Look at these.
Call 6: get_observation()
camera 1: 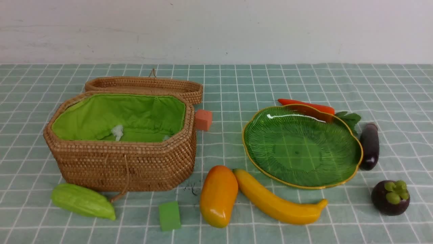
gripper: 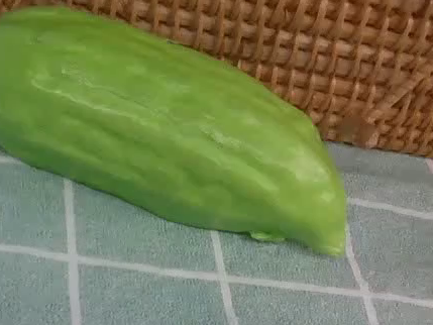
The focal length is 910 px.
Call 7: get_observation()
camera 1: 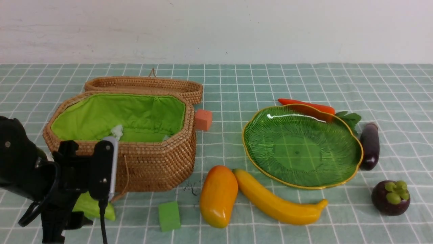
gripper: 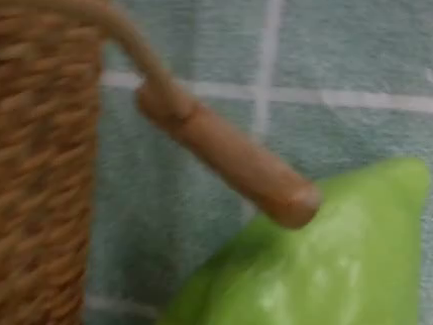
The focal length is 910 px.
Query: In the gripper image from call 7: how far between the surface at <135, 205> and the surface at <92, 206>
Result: 10 mm.
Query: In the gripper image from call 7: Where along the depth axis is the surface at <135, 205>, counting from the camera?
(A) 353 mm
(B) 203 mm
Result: (B) 203 mm
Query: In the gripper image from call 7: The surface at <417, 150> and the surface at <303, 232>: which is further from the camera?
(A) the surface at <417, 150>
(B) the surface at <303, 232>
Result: (A) the surface at <417, 150>
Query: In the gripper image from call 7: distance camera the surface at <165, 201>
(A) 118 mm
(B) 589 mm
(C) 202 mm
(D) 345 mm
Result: (C) 202 mm
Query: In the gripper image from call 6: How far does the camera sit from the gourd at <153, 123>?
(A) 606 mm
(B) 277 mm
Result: (B) 277 mm
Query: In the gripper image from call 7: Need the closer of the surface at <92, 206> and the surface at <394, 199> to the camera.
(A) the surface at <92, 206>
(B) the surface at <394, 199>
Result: (B) the surface at <394, 199>
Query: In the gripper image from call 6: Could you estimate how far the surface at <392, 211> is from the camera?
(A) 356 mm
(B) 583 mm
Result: (A) 356 mm
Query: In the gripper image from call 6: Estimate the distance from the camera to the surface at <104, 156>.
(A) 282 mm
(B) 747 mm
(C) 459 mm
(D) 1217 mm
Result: (A) 282 mm
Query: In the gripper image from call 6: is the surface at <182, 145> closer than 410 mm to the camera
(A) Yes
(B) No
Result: (A) Yes
